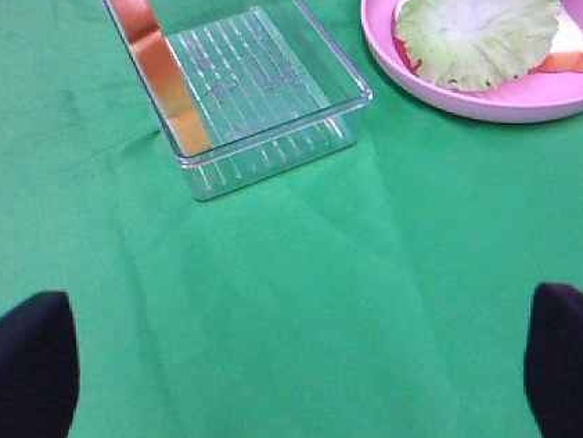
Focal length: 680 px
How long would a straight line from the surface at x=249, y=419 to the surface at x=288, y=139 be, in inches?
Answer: Approximately 7.0in.
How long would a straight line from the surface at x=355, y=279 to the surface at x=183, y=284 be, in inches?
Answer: Approximately 4.0in.
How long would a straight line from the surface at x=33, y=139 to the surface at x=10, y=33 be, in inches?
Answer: Approximately 5.0in.
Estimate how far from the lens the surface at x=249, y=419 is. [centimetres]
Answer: That's 36.6cm.
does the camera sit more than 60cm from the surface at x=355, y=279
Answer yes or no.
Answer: No.
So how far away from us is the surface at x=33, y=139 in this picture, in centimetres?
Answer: Close to 48.5cm.
